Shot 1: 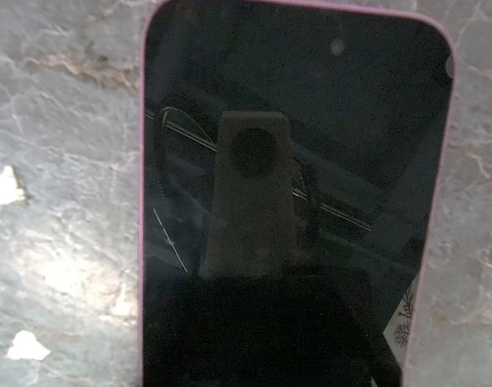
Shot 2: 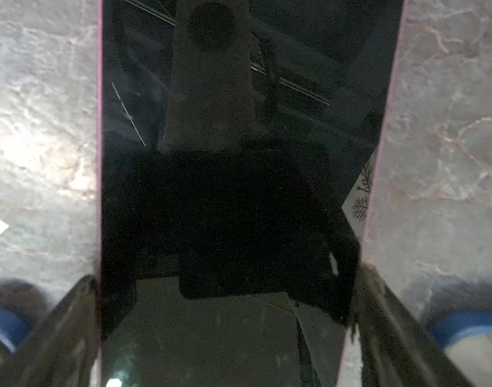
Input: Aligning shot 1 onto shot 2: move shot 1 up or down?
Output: up
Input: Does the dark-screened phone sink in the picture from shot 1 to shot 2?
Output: no
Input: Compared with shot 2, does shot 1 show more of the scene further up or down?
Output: up
